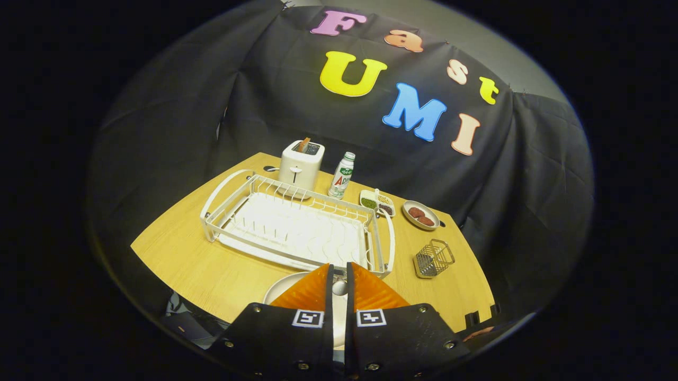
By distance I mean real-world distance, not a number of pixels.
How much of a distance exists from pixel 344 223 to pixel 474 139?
1018mm

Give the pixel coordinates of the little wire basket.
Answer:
(433,259)

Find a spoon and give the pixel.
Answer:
(339, 288)

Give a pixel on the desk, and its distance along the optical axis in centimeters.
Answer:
(212,265), 26.3 centimeters

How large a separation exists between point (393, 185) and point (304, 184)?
23.97 inches

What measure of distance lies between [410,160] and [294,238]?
78.8cm

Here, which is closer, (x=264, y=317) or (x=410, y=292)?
(x=264, y=317)

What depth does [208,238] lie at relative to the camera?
11.71 inches

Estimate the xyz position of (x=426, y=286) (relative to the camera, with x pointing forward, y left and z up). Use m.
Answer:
(0.384, -0.235, -0.286)

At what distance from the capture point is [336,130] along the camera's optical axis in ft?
2.702

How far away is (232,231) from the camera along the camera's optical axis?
13.83 inches

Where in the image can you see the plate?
(281, 288)

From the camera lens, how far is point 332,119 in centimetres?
79.2

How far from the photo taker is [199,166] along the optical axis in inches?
24.80

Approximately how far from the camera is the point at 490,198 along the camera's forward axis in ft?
2.744

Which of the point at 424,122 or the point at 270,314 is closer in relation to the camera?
the point at 270,314

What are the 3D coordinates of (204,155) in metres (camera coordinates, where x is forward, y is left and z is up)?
(0.635, 0.683, 0.240)

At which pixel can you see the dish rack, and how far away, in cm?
(296,227), 44.0 cm

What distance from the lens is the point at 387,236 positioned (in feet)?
1.772

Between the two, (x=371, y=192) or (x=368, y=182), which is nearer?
(x=371, y=192)

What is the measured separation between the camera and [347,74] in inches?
26.13

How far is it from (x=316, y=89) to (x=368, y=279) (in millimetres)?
911
